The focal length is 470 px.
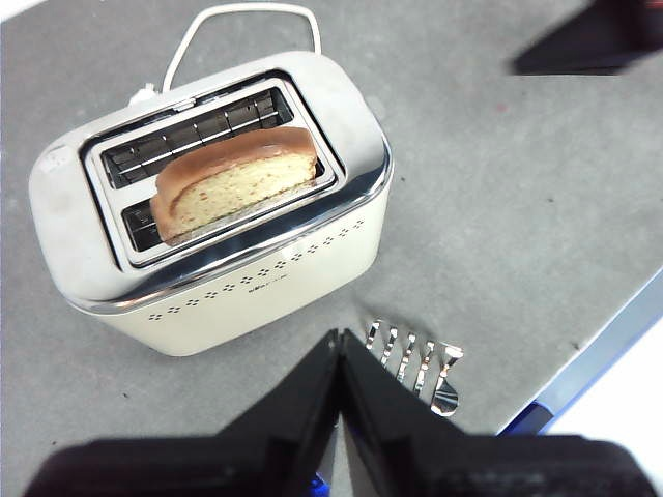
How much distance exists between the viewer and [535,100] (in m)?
0.575

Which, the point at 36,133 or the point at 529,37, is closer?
the point at 36,133

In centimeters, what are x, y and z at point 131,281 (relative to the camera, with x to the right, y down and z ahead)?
(-13.0, 2.0, 29.5)

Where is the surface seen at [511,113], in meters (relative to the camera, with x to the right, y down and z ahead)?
(0.207, -0.164, 0.568)

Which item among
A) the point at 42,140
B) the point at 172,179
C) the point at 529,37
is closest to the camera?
the point at 172,179

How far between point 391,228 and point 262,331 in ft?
0.574

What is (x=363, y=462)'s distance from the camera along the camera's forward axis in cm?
9.0

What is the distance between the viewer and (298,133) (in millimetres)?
292

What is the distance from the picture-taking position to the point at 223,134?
375mm

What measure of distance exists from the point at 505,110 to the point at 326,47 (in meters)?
0.239

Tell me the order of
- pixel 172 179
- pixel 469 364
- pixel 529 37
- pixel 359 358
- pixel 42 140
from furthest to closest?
1. pixel 529 37
2. pixel 42 140
3. pixel 469 364
4. pixel 172 179
5. pixel 359 358

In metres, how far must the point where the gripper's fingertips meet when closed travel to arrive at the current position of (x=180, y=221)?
0.200

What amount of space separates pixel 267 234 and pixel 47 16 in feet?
1.777

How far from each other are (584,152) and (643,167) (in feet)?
0.218

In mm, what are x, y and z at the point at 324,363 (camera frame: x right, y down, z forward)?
(-3, 26, 106)

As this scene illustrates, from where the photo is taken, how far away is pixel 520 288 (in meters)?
0.485

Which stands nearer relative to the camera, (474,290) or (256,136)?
(256,136)

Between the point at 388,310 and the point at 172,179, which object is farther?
the point at 388,310

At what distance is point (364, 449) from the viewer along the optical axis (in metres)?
0.087

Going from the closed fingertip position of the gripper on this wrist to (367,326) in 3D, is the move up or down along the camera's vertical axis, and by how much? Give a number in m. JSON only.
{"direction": "down", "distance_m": 0.051}

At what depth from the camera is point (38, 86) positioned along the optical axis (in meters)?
0.584

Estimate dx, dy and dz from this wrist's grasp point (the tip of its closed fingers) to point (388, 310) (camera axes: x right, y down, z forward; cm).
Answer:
(5.0, 3.5, 34.5)

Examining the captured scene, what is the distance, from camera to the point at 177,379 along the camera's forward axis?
0.453 metres

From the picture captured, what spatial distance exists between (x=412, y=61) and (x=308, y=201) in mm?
368

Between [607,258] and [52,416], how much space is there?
57.2 centimetres

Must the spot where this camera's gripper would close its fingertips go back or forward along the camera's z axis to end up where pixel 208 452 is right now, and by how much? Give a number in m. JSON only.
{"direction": "back", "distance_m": 0.078}

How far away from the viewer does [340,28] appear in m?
0.622
